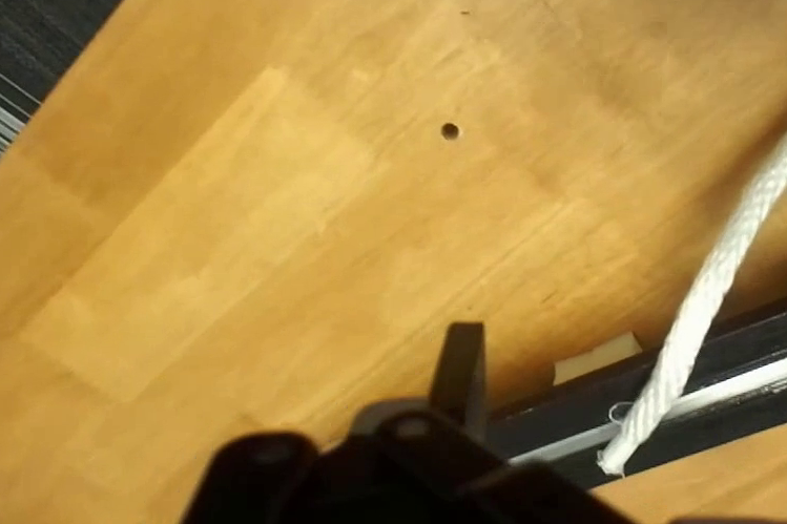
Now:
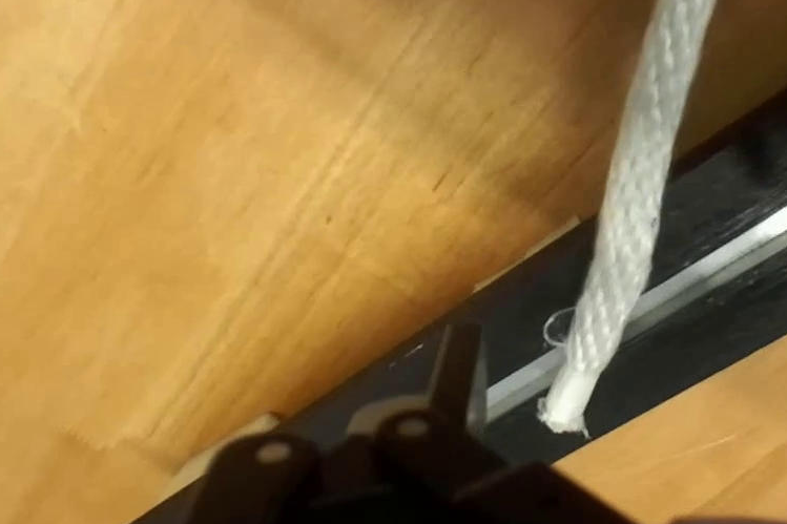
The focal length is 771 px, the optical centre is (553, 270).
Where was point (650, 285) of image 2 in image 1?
[680, 395]
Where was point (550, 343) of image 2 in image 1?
[610, 420]
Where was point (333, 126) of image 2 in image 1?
[488, 256]
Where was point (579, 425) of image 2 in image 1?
[620, 471]
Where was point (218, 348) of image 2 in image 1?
[371, 374]
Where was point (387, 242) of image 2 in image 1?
[504, 327]
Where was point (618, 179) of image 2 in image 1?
[674, 341]
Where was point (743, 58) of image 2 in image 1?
[754, 258]
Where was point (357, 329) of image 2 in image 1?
hidden
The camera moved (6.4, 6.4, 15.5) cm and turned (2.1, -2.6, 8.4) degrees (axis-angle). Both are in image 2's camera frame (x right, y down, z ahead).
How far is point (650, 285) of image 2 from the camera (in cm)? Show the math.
Match in image 1: (680, 395)
Lens distortion: small
With the camera's turn undone = (680, 395) rotated by (-2.1, 2.6, -8.4) degrees = (736, 403)
Parallax in y = 403 - 285 = 118 px
Pixels from centre = 403 - 270 = 133 px
Depth = (focal length × move down - pixels from centre × move ahead) / parallax = (771 × 6.4 - 133 × 15.5) / 118 = (4934.4 - 2061.5) / 118 = 2872.9 / 118 = 24.3 cm
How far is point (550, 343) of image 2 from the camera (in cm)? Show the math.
Match in image 1: (610, 420)
Lens distortion: small
With the camera's turn undone = (610, 420) rotated by (-2.1, 2.6, -8.4) degrees = (669, 438)
Parallax in x = 669 - 550 = 119 px
Pixels from centre = 669 - 553 = 116 px
Depth = (focal length × move right - pixels from centre × move ahead) / parallax = (771 × 6.4 - 116 × 15.5) / 119 = (4934.4 - 1798) / 119 = 3136.4 / 119 = 26.4 cm
